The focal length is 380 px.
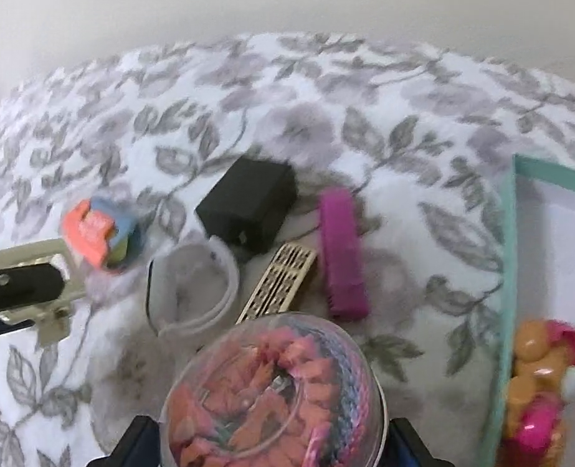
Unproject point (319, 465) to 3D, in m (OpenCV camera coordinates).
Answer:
(0.009, 0.059, 0.085)

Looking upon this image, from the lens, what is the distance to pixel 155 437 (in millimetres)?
99

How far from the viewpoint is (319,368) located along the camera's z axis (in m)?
0.10

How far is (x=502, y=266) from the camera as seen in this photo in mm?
185

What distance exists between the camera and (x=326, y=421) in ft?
0.30

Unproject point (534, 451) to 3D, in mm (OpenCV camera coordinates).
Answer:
(90, 70, 98)

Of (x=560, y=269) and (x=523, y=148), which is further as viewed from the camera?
(x=523, y=148)

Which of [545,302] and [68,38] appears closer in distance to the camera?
[545,302]

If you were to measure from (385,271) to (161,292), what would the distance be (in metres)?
0.11

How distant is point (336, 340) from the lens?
0.11 metres

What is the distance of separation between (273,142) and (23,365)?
23.4cm

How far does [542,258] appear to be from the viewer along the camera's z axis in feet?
0.59

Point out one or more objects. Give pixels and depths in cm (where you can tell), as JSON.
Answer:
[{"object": "magenta comb", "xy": [344, 261], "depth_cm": 19.3}, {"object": "teal-rimmed tray", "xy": [506, 317], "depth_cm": 14.9}, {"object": "clear round jar", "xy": [273, 429]}, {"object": "black box", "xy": [251, 208], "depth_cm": 20.1}, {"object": "clear wristband", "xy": [192, 286]}, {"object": "perforated tan strip", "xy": [279, 279], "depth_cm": 18.6}]

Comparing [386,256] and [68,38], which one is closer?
[386,256]

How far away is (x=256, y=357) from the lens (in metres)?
0.11

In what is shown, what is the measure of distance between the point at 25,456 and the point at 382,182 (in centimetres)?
27.8

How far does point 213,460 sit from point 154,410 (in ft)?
0.32

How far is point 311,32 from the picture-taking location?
1.290 ft
